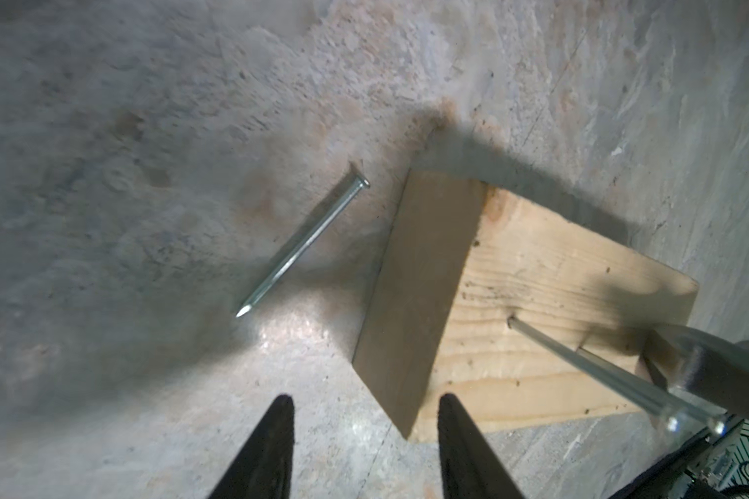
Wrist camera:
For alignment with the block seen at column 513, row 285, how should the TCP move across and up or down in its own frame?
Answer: right: 5 cm, up: 2 cm
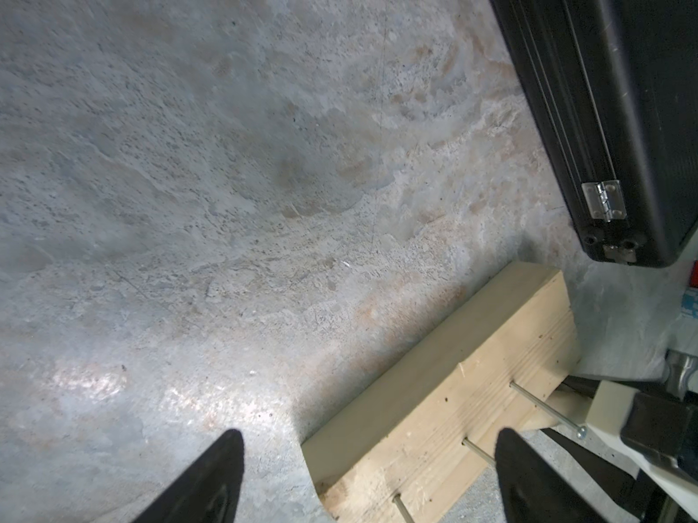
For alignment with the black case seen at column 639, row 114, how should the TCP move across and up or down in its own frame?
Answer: right: 17 cm, up: 9 cm
